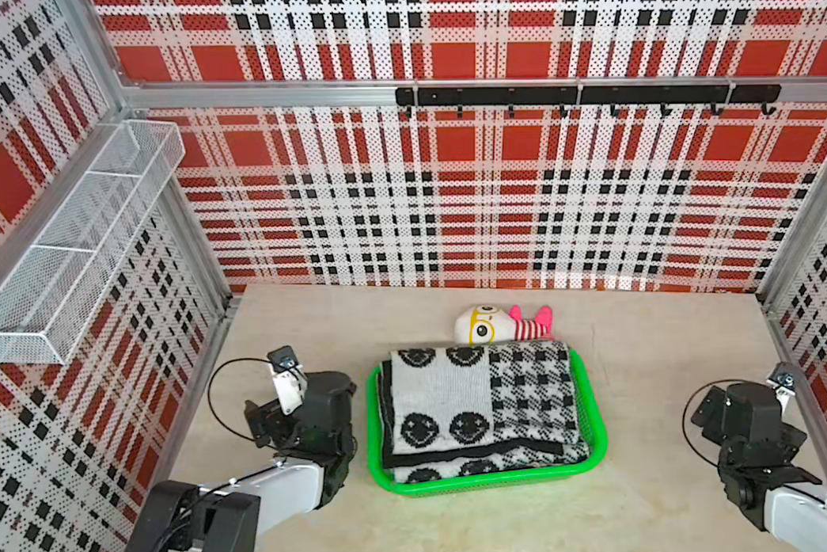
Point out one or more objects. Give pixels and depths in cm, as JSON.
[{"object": "white wire mesh shelf", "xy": [41, 315], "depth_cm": 69.6}, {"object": "black hook rail", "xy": [716, 97], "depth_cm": 90.2}]
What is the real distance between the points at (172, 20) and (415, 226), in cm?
50.8
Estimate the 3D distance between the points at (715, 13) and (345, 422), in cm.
79.1
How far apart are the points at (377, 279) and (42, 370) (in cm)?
65.1
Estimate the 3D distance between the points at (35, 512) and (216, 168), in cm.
62.1
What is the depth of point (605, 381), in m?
1.11
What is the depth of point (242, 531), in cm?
47.9
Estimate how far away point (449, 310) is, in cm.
123.5
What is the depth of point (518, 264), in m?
1.26
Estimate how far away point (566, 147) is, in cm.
102.7
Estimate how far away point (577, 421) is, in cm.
91.8
